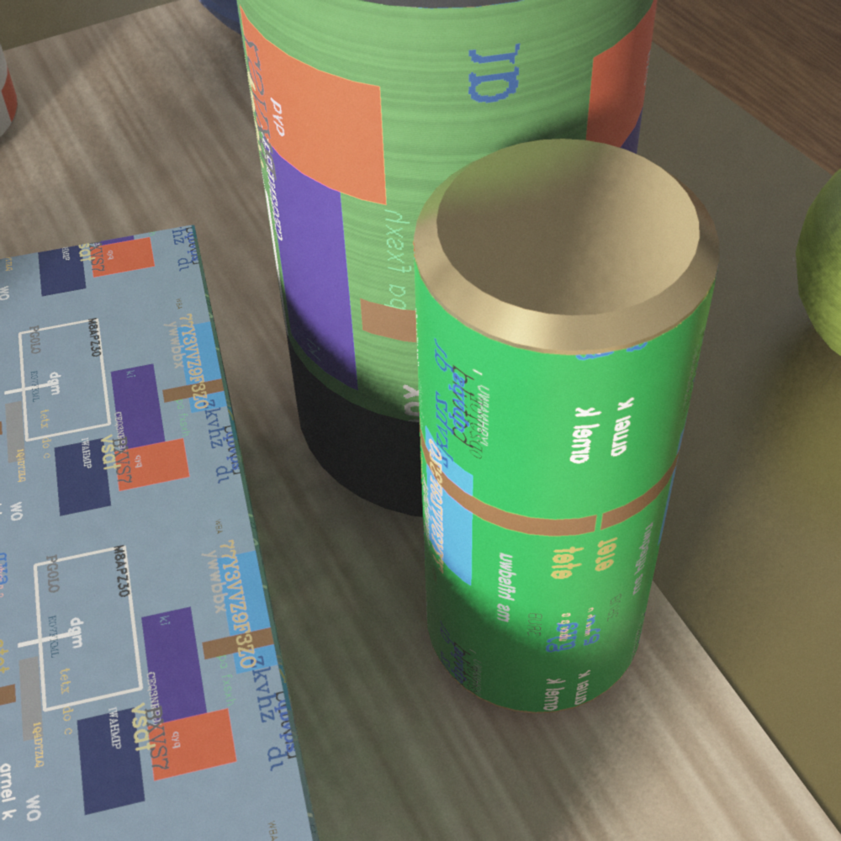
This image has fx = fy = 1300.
Say the depth of the spot at (215, 7). In inches, please. Format: JSON
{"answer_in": 17.9}
Say the depth of the can at (552, 409). In inches, please. Format: JSON
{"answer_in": 8.7}
Say the depth of the spot at (60, 749). In inches, please. Format: JSON
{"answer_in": 9.1}
Say the depth of the spot at (465, 290). In inches, please. Format: JSON
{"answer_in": 8.5}
Say the depth of the spot at (96, 690). In inches, please. Format: JSON
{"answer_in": 9.3}
Say the depth of the spot at (310, 166). In inches, please. Format: JSON
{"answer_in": 10.6}
What depth would a depth sensor at the camera report for the spot at (459, 580) in inches? Format: JSON
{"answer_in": 10.9}
